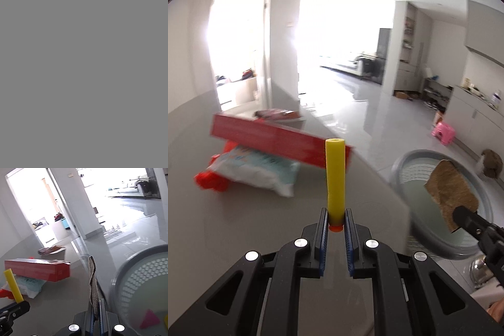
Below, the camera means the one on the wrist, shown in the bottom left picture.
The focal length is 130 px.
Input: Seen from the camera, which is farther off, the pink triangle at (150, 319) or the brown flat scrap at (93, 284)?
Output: The pink triangle lies farther out.
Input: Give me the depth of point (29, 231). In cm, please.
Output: Close to 224.9cm.
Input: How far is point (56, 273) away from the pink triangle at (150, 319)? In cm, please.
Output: Around 34.4cm.
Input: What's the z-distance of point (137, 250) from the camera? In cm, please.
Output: Around 157.7cm.
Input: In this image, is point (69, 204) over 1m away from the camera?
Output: Yes.
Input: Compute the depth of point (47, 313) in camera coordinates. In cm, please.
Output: Approximately 21.5cm.
